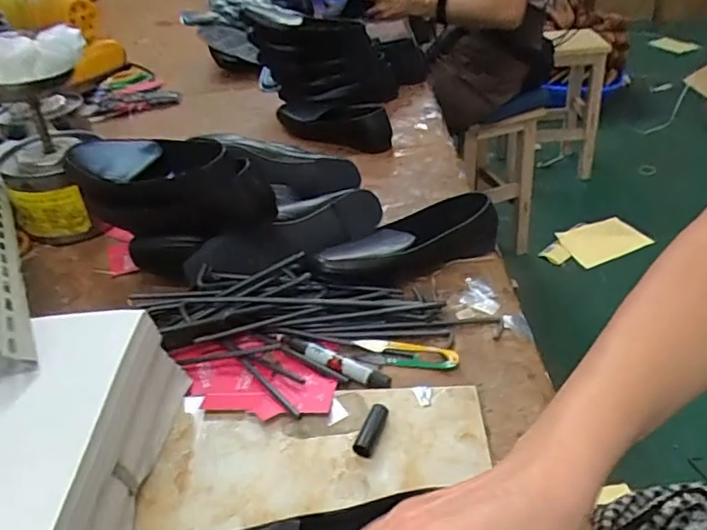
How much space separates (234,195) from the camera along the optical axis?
0.57 m

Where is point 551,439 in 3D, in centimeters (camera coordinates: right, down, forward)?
(10.4, 9.2, 29.3)

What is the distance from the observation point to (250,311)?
563 millimetres

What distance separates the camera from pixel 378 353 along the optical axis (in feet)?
1.79

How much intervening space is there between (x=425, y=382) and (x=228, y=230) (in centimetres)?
27.0

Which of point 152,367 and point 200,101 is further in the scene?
point 200,101

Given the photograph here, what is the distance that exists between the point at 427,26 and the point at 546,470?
143.9cm

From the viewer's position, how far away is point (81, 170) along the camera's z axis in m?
0.62

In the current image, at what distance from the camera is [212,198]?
577 mm

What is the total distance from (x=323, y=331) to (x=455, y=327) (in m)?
0.14

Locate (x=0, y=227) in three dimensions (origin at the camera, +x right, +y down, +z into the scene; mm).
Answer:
(-409, -43, 645)

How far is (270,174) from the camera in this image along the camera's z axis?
732 millimetres

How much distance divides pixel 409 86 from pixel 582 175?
149.2 cm

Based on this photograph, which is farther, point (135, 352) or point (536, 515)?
point (135, 352)

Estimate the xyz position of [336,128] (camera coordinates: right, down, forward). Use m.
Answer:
(-0.028, -0.227, 0.924)

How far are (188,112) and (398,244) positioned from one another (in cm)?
71.5

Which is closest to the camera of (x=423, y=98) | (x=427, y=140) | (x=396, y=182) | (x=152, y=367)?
(x=152, y=367)

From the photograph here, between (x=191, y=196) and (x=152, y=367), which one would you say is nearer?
(x=152, y=367)

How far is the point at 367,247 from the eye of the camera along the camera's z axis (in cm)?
62.8

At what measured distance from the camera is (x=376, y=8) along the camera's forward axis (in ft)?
4.54

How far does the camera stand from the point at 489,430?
466mm

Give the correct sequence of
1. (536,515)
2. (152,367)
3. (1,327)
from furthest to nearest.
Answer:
(152,367) > (1,327) > (536,515)

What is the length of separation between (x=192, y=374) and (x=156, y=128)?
75.8 cm
